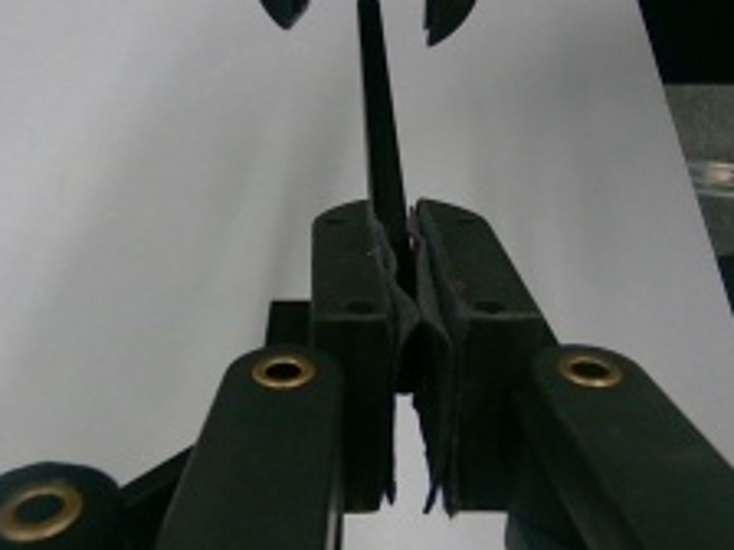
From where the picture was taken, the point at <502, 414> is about 86 millimetres away.
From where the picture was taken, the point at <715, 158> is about 1293 millimetres away.
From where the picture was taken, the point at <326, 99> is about 325 millimetres away.
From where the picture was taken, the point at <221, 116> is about 314 millimetres away.
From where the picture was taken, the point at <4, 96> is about 322 millimetres away.
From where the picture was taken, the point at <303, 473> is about 63 millimetres away.
